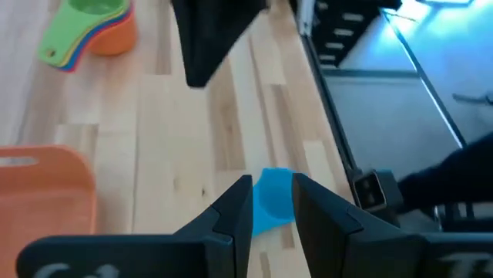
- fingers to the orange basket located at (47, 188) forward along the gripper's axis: 12cm
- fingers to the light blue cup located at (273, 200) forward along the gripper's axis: 15cm
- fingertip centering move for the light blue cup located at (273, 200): Right: 2cm; down: 11cm
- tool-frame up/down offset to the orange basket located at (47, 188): Down: 8cm
